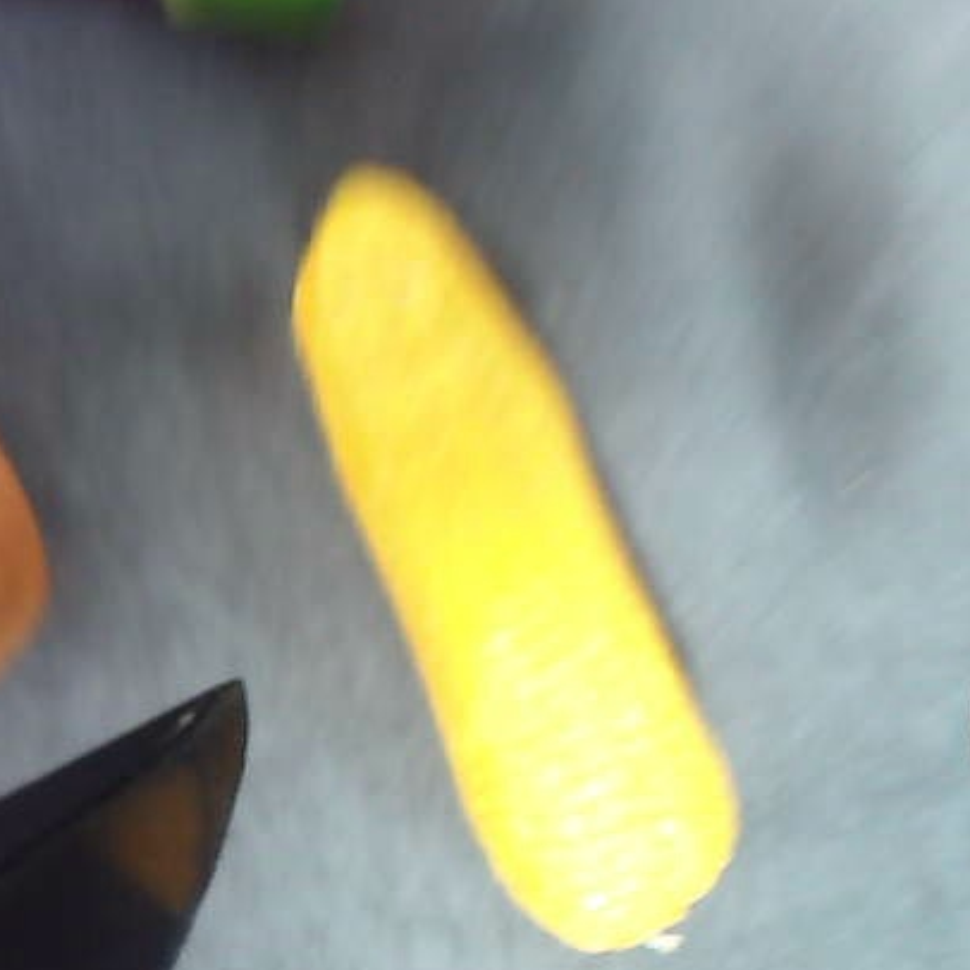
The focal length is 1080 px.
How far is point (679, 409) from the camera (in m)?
0.21
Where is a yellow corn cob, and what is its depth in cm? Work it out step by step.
Position in the image: (514, 562)
Opposite edges: (393, 605), (610, 511)
Size in the image = √((610 - 393)² + (605 - 511)²) = 236 px
Physical size ≈ 4.0 cm
Distance from the camera = focal length · physical size / size in the image = 1080 · 4.0 / 236 = 18.3 cm
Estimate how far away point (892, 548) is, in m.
0.22
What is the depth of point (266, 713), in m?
0.20
